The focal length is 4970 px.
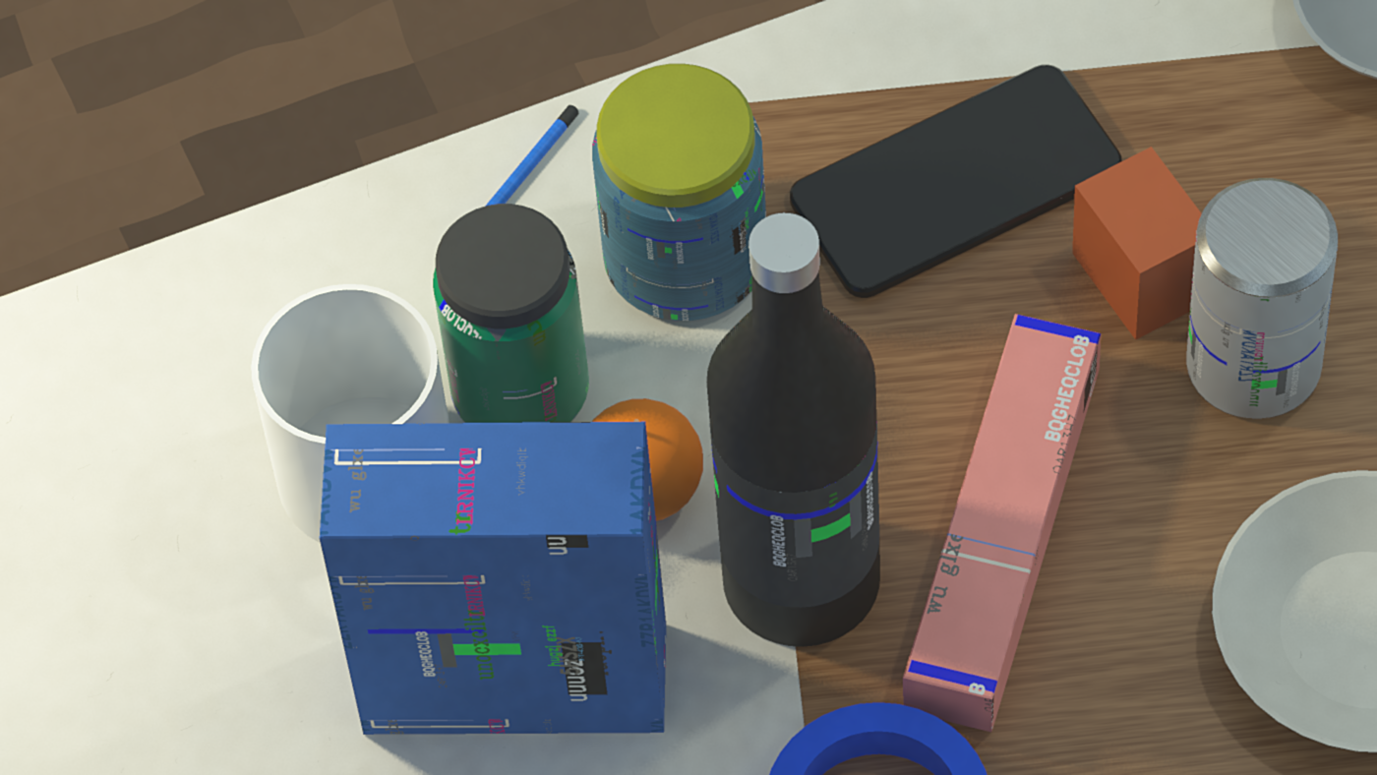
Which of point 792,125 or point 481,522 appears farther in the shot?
point 792,125

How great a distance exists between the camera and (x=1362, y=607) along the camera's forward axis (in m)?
2.363

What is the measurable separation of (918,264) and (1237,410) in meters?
0.177

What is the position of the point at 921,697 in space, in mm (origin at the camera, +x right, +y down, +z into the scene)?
(109, 146, 2332)

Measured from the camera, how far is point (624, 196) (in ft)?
7.823

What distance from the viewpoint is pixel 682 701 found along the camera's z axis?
2359 mm

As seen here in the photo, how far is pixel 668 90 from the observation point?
7.854 ft

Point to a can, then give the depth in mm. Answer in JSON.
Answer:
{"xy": [1261, 297], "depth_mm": 2321}

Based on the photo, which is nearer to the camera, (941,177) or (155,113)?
(941,177)

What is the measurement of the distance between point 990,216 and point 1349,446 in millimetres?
215

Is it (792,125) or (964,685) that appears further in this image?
(792,125)

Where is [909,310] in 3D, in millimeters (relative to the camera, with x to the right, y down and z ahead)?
(109, -38, 2463)

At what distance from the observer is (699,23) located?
3.673 m

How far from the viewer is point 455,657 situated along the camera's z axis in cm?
228.7

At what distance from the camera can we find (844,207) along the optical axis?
8.155 feet

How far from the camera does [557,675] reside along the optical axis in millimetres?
2300

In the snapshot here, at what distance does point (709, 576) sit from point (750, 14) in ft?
4.378

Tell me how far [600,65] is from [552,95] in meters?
0.044
